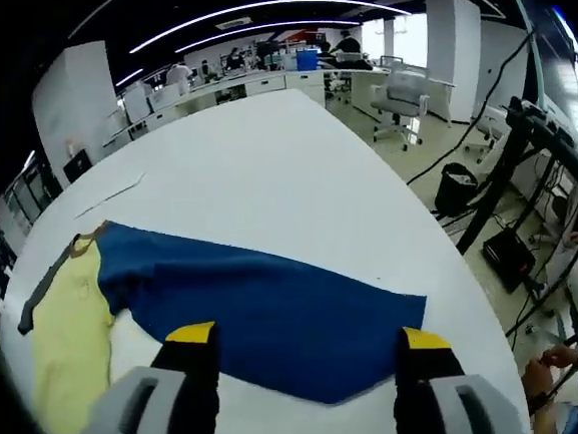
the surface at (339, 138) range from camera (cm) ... 36.0
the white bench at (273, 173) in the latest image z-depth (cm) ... 29.7
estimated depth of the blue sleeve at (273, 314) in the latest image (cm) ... 14.4
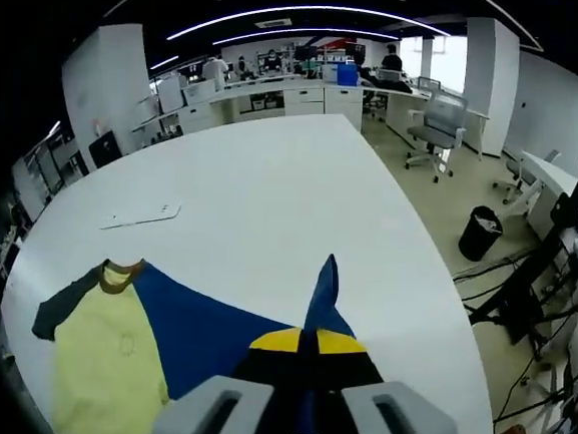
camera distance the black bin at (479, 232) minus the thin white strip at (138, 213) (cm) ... 47.2
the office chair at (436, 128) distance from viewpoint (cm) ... 171.4
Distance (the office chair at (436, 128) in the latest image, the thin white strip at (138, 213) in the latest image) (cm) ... 249.5
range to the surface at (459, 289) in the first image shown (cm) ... 13.0
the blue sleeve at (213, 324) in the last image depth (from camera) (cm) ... 21.3
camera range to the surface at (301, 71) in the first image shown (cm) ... 189.4
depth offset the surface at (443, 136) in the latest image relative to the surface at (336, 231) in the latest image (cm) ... 127.8
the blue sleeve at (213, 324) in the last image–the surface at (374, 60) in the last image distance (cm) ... 654.5
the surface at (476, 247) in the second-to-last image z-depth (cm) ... 91.4
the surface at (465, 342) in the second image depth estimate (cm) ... 15.0
